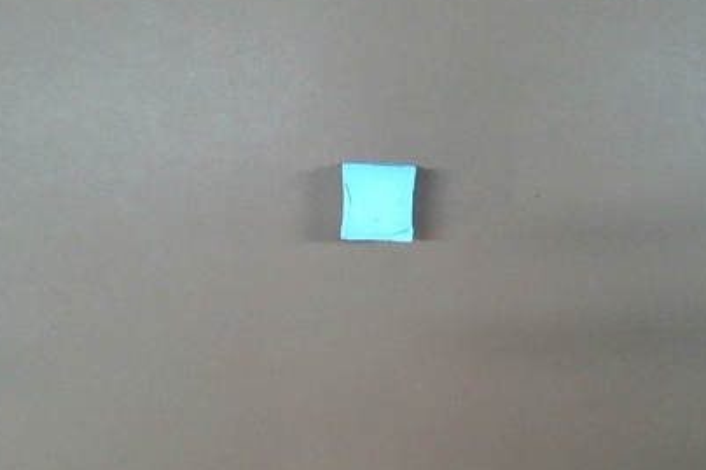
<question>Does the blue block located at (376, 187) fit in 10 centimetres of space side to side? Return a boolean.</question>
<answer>True</answer>
